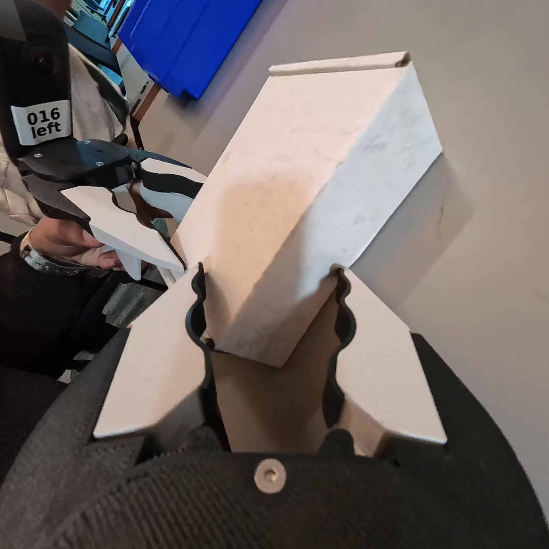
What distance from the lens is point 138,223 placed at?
0.17m

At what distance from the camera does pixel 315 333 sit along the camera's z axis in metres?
0.16

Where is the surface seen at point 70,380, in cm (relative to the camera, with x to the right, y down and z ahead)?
(-32.8, 17.2, 42.2)

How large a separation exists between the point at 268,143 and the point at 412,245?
0.10 m

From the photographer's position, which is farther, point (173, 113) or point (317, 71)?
point (173, 113)

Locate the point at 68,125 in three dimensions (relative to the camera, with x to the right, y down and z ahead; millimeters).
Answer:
(-163, -117, 219)

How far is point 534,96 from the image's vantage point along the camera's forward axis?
0.428 feet

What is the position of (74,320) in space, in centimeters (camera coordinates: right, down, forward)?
(-25.9, 6.1, 34.4)

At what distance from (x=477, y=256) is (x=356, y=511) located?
0.12 m

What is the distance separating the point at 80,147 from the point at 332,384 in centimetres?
26.5

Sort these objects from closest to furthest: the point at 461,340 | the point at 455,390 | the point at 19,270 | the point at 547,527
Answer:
the point at 547,527, the point at 455,390, the point at 461,340, the point at 19,270

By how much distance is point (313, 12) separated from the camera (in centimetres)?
29.0

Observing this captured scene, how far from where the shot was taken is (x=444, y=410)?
0.209ft

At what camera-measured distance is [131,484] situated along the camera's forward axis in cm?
4.6

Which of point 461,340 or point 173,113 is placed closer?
point 461,340

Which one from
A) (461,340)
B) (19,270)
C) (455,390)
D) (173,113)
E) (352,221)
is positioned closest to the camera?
(455,390)

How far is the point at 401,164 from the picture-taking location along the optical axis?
0.447ft

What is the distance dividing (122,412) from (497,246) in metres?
0.15

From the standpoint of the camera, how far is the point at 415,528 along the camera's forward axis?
41mm

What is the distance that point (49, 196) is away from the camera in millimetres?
179

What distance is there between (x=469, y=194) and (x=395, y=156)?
4.0 centimetres

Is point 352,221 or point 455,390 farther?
point 352,221

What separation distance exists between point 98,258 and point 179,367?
0.22 metres
